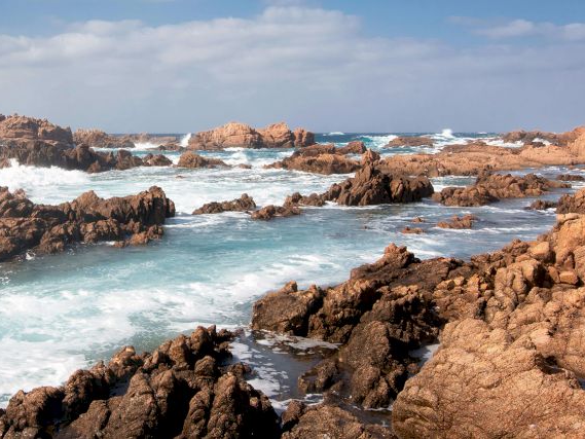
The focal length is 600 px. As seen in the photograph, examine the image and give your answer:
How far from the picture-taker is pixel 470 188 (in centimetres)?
3299

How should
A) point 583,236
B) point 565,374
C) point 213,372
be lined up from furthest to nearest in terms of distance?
point 583,236
point 213,372
point 565,374

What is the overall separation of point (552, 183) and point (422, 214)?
48.2 ft

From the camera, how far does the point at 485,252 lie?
19.4 meters

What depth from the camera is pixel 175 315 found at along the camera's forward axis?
13339mm

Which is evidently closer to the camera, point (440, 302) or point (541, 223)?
point (440, 302)

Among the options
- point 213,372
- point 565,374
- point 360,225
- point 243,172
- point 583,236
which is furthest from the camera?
point 243,172

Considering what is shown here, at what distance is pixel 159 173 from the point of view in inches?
1876

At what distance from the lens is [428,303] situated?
1288cm

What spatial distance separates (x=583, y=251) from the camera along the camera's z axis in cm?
1370

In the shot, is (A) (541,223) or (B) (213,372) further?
(A) (541,223)

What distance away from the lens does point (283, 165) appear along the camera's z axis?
53.2 meters

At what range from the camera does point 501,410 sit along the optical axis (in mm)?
7297

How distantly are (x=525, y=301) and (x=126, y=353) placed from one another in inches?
296

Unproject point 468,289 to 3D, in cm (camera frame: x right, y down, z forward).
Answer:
(376, 150, 1312)

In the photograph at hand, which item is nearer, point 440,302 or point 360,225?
point 440,302

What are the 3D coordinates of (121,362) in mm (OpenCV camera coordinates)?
(-2874, 2408, 9925)

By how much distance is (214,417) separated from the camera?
7618 millimetres

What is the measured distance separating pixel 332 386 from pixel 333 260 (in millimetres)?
9277

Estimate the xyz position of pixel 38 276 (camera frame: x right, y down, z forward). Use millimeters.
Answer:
(-7218, 1609, 16605)

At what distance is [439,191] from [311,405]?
28.8m

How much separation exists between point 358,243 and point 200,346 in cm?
1196

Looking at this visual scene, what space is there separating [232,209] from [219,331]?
1742cm
